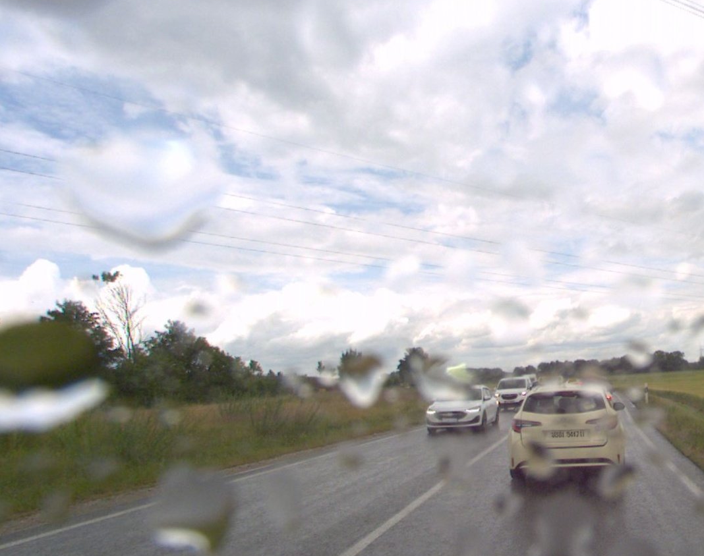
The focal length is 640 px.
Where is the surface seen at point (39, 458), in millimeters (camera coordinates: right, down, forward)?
(-6542, 4104, 16827)

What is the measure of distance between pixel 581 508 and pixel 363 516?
8.29ft

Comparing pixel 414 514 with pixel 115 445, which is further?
pixel 115 445

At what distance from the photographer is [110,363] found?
9155 cm

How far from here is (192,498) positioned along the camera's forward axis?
9697 mm

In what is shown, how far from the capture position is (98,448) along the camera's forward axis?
1522cm

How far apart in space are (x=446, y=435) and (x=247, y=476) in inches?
307

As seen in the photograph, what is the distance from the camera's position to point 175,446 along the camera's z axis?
17540mm

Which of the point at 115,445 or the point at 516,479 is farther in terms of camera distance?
the point at 115,445

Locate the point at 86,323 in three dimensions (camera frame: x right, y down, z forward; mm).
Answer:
(-30208, 6351, 93452)

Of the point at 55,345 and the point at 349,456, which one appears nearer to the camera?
the point at 349,456

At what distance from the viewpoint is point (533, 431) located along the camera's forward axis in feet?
27.5

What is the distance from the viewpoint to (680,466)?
30.0 ft

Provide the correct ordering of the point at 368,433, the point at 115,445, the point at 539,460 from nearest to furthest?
1. the point at 539,460
2. the point at 115,445
3. the point at 368,433

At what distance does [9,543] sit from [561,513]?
19.7 feet

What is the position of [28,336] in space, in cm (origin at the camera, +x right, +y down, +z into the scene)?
(-3531, 770, 9091)

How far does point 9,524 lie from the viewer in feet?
29.2

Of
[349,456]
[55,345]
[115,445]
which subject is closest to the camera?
[349,456]

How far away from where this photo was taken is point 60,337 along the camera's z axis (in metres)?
88.8

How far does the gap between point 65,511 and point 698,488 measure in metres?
8.31

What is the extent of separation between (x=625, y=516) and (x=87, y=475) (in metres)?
10.6

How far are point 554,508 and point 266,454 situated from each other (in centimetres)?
1102

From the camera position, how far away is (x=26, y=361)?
75.4 metres
